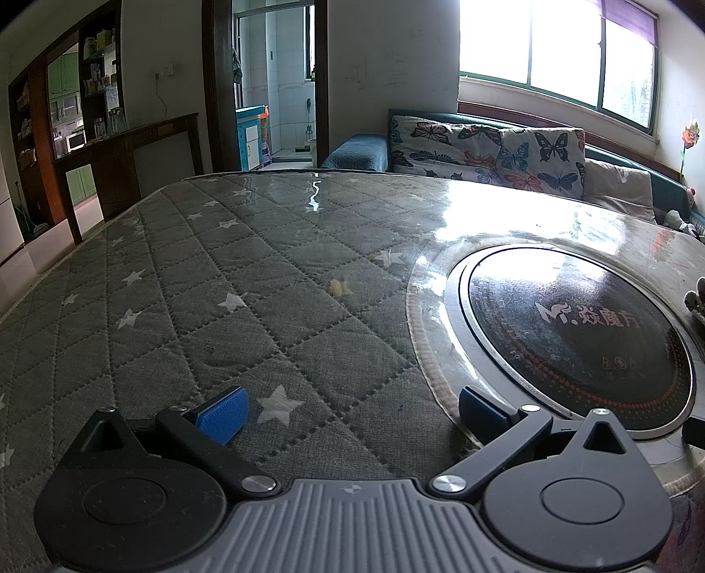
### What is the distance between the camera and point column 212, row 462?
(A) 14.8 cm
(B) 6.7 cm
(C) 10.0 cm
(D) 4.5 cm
(B) 6.7 cm

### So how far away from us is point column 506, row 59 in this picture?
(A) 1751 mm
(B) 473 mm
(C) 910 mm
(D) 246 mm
(A) 1751 mm

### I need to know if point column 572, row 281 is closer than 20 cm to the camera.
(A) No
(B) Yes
(A) No

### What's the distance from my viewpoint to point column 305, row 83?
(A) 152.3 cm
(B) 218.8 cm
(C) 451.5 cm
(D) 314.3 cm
(D) 314.3 cm

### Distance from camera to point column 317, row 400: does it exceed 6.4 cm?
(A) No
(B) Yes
(B) Yes

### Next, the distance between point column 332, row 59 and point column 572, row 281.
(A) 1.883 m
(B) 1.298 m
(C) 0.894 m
(A) 1.883 m

